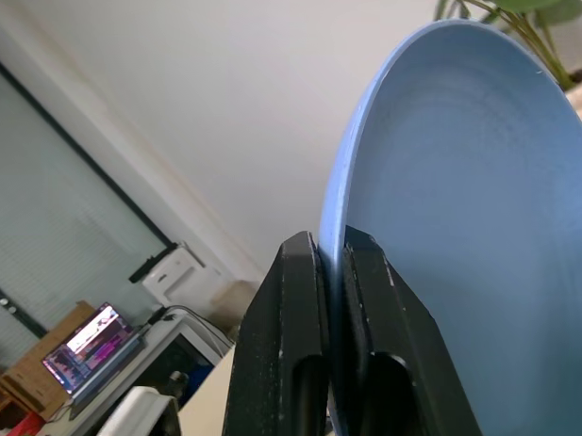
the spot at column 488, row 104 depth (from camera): 6.2 in.
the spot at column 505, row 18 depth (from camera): 20.5 in.
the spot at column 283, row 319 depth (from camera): 2.5 in.
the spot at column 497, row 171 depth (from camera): 6.5 in.
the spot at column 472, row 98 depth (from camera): 6.0 in.
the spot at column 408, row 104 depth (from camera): 5.1 in.
